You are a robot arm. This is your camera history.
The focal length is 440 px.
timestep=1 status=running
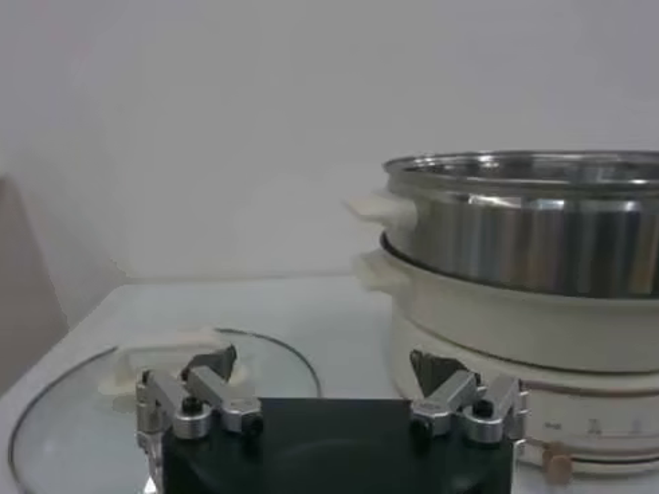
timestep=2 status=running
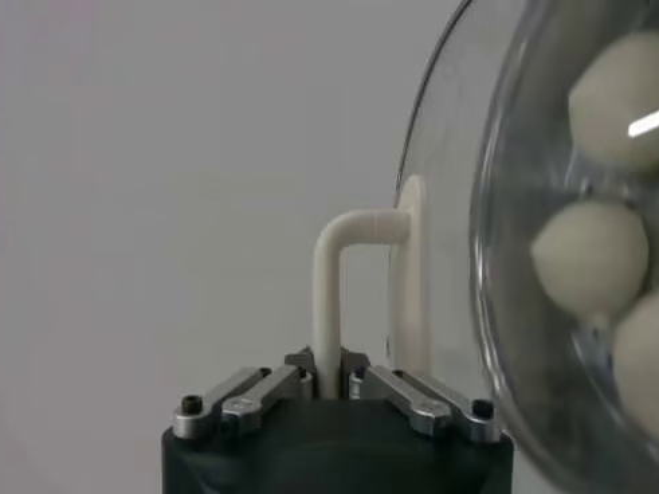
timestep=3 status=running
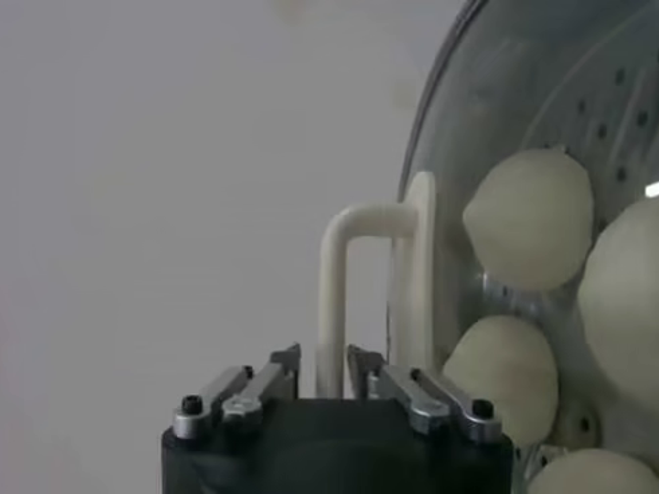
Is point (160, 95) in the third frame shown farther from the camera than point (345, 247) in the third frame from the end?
No
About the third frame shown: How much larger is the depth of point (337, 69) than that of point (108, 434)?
Approx. 161 millimetres
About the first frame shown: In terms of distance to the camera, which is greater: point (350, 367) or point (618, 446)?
Point (350, 367)
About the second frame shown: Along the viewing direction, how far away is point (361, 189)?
Approx. 580 millimetres
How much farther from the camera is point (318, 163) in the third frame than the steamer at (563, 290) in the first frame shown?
308 millimetres
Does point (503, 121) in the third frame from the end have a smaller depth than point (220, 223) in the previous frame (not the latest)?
No
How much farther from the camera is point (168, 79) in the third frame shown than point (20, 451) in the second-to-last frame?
119 millimetres
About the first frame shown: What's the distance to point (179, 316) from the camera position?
Approx. 639 millimetres
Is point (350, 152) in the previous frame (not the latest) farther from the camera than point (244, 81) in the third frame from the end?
No
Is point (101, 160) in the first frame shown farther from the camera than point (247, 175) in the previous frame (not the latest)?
Yes
